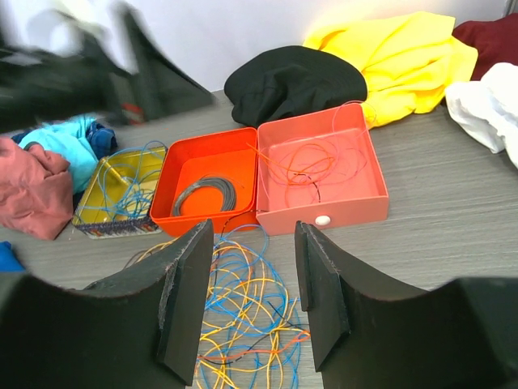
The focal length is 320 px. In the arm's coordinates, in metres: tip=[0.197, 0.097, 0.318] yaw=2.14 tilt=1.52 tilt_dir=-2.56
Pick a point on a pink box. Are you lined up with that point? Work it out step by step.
Pink box: at (319, 151)
Where the gripper would land if lowered vertically: (335, 354)
Error right in the image ≈ 0.016 m (measured in the arm's xy plane; from this camera angle, the point appears left of the landing spot)
Error up in the image ≈ 0.331 m
Image right, in the arm's axes = (cos(yaw), sin(yaw)) = (cos(2.14), sin(2.14)) = (-0.539, 0.842)
Image up, in the arm's axes = (-sin(yaw), cos(yaw)) = (-0.842, -0.539)
Move = error right × image right + error up × image up = 0.016 × (-0.539, 0.842) + 0.331 × (-0.842, -0.539) = (-0.287, -0.165) m
Target = tip + move = (0.197, 0.097) + (-0.287, -0.165) = (-0.090, -0.068) m
Distance to move = √((-0.287)² + (-0.165)²) = 0.331 m
Lined up (within 0.02 m)? 0.331 ≥ 0.02, so no
